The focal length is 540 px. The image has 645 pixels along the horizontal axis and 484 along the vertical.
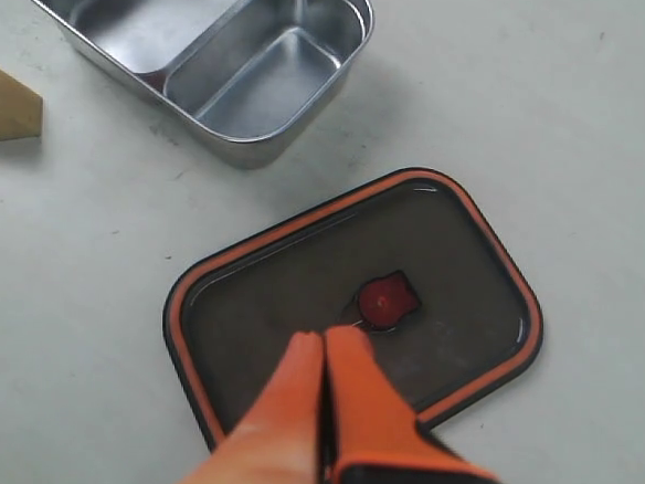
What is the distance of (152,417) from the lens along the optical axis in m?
0.322

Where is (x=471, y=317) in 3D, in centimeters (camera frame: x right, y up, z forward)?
(9.7, -4.9, 35.8)

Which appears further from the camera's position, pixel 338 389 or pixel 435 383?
pixel 435 383

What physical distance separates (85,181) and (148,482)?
0.192 metres

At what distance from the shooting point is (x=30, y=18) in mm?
402

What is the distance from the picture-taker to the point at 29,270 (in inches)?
13.50

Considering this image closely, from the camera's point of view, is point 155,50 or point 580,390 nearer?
point 580,390

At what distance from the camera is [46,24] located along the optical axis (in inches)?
15.82

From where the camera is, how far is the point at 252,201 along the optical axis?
0.371 meters

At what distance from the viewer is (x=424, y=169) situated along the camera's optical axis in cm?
38.6

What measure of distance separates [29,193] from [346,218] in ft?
0.686

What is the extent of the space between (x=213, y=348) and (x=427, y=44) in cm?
28.3

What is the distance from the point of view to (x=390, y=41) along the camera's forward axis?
426 millimetres

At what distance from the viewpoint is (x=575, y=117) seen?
419 millimetres

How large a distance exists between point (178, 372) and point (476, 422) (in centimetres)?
18.2

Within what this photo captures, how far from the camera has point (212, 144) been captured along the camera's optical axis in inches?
13.99

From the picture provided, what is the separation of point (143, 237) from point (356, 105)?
17.9cm

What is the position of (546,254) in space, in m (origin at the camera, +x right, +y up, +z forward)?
(0.155, -0.009, 0.379)

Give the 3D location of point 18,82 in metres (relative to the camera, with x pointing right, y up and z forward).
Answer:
(-0.204, 0.107, 0.366)

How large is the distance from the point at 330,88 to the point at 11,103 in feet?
0.681

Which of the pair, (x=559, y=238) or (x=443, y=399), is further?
(x=559, y=238)

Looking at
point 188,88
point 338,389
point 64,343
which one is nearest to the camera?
point 338,389

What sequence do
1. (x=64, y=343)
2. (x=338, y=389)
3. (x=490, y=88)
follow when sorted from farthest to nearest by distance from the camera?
(x=490, y=88) → (x=64, y=343) → (x=338, y=389)
